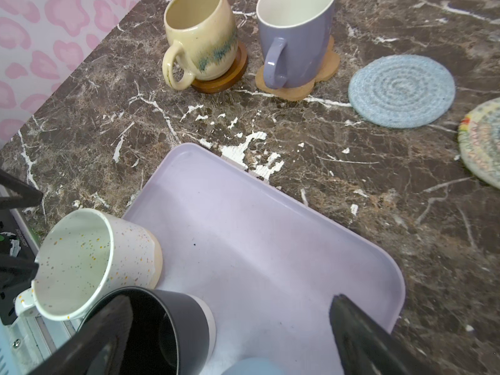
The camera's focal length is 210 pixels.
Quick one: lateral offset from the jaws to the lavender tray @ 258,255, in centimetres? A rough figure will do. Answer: 4 centimetres right.
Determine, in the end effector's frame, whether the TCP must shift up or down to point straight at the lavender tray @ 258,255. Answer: Down.
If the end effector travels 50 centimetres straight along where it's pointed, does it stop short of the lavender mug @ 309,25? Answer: No.
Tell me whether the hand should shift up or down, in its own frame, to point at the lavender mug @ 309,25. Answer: Up.
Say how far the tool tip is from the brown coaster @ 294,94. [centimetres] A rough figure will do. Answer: 28 centimetres.
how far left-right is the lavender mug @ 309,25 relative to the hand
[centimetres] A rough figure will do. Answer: 9 centimetres right.
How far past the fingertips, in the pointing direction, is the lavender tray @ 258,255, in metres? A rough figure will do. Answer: 0.12 metres.
